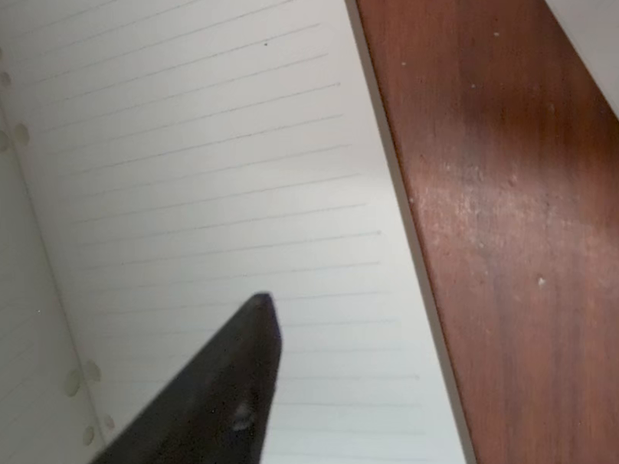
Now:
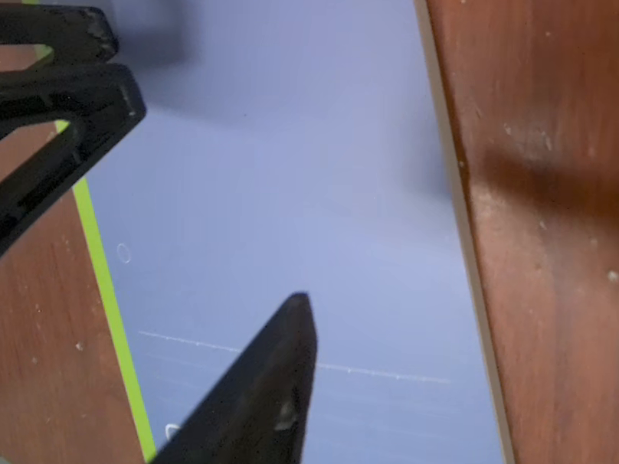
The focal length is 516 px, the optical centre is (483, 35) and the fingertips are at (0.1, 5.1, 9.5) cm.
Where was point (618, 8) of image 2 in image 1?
[525, 62]
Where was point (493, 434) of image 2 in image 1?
[453, 436]
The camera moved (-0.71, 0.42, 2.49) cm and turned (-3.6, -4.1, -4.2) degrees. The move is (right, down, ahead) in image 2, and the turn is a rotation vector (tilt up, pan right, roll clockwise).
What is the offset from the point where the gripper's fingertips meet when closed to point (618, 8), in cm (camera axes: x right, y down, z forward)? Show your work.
In image 1: (525, 62)
Lens distortion: small
Corrected for the turn = (525, 62) rotated by (3.6, 4.1, 4.2) degrees = (561, 34)
Parallax in x = 561 - 618 = -57 px
Pixels from centre = 561 - 483 = 78 px
Depth = (focal length · move right - pixels from centre · move ahead) / parallax = (516 · (-0.71) - 78 · 2.49) / (-57) = (-366.36 - 194.22) / (-57) = -560.58 / (-57) = 9.8 cm
Right of the camera = (x - centre x) · depth / focal length = (618 - 483) · 9.8 / 516 = 2.6 cm
Down from the camera = (y - centre y) · depth / focal length = (8 - 35) · 9.8 / 516 = -0.5 cm
From the fingertips = (right, down, depth) - fingertips = (2.6, -0.5, 9.8) - (0.1, 5.1, 9.5) = (2.5, -5.6, 0.3) cm
If I closed now, would that point be between the fingertips? no
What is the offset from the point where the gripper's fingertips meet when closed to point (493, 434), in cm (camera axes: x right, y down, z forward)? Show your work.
In image 1: (453, 436)
Lens distortion: small
Corrected for the turn = (453, 436) rotated by (3.6, 4.1, 4.2) degrees = (464, 383)
Parallax in y = 383 - 434 = -51 px
Pixels from centre = 383 - 35 = 348 px
Depth = (focal length · move down - pixels from centre · move ahead) / parallax = (516 · 0.42 - 348 · 2.49) / (-51) = (216.72 - 866.52) / (-51) = -649.8 / (-51) = 12.7 cm
Right of the camera ≈ 0.3 cm
Down from the camera ≈ 9.2 cm
From the fingertips = (right, down, depth) - fingertips = (0.3, 9.2, 12.7) - (0.1, 5.1, 9.5) = (0.2, 4.1, 3.2) cm
If I closed now, would that point be between the fingertips? no
